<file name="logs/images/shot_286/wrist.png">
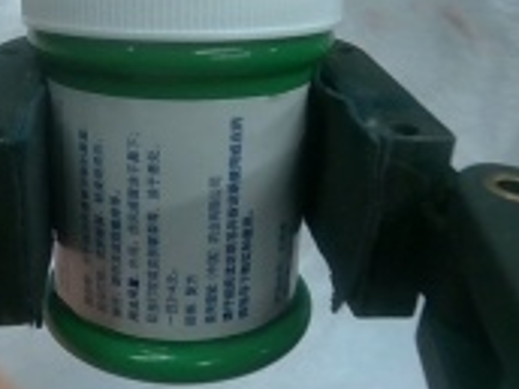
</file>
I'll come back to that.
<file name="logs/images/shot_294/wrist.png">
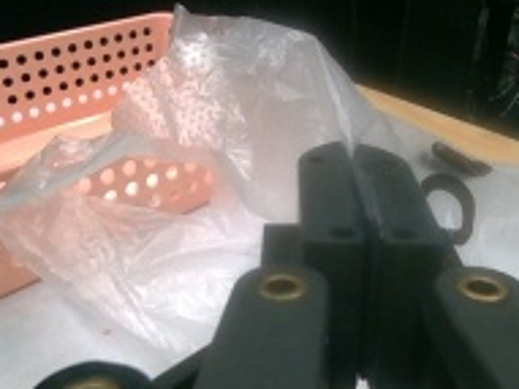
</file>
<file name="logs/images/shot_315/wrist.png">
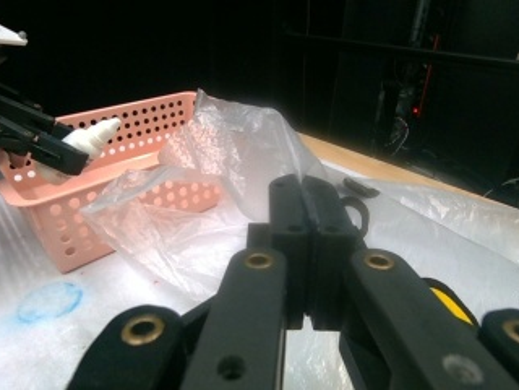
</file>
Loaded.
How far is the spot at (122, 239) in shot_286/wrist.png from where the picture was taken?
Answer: ~89 mm
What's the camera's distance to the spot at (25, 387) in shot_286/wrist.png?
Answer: ~193 mm
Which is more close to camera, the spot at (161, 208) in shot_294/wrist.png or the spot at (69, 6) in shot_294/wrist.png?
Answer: The spot at (161, 208) in shot_294/wrist.png
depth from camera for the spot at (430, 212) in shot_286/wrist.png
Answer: ~74 mm
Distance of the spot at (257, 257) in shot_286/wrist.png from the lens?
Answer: ~94 mm
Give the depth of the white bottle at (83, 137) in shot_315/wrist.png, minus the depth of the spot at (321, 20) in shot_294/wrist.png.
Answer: -1253 mm
